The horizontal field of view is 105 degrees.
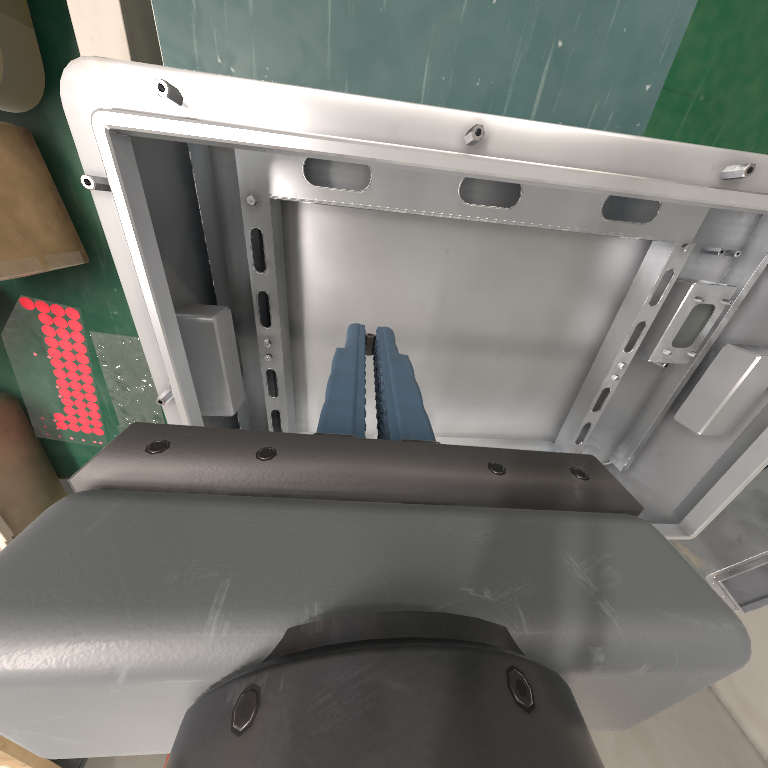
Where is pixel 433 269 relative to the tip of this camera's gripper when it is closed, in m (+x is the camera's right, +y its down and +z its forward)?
(0.070, -0.108, 0.147)

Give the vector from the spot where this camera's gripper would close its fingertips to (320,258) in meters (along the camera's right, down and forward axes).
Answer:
(-0.063, -0.116, 0.134)

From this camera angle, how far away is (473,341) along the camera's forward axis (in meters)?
0.403

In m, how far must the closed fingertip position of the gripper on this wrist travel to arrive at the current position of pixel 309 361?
0.218

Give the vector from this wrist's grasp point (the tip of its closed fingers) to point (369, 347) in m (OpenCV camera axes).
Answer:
(0.000, 0.005, -0.007)

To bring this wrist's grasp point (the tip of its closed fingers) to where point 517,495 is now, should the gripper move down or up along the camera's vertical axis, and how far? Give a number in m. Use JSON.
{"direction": "down", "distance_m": 0.056}

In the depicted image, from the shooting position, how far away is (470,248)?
0.344 metres

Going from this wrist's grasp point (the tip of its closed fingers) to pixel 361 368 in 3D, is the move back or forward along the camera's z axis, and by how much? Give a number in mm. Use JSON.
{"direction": "back", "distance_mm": 65}

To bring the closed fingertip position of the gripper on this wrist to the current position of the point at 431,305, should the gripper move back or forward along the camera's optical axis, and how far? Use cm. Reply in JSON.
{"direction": "forward", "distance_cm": 16.9}

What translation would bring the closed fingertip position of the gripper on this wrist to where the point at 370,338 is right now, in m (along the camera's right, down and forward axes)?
(0.001, -0.001, -0.010)

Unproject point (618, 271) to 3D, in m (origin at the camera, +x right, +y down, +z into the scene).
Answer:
(0.294, -0.141, 0.367)

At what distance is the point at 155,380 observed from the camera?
245 mm

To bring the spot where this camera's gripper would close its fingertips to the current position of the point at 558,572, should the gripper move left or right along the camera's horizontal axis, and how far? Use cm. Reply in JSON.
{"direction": "right", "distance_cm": 4.3}

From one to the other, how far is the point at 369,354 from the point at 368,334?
14mm

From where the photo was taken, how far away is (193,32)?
24.9cm

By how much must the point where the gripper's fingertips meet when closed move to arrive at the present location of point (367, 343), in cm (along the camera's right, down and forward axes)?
(-0.1, 0.3, -0.8)

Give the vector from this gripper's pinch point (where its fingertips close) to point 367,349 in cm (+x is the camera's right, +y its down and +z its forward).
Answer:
(-0.1, 0.6, -0.6)

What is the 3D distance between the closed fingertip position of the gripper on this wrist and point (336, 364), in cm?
7.0
